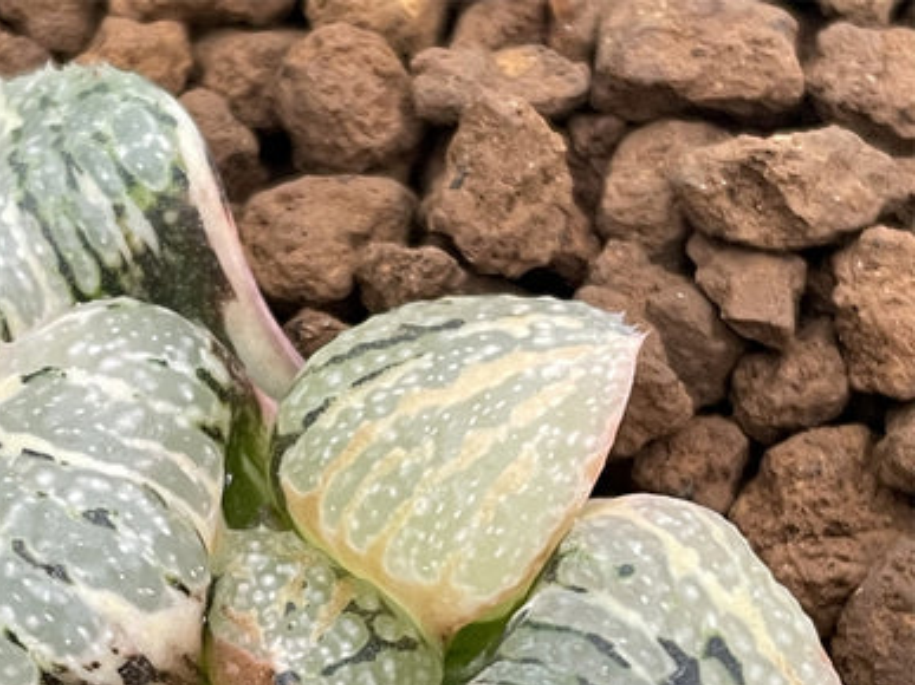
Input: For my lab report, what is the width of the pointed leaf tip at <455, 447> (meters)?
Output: 0.014
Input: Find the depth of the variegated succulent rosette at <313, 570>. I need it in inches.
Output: 5.4
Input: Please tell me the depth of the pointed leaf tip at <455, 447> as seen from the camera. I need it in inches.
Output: 5.2
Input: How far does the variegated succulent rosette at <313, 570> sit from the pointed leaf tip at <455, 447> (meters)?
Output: 0.011
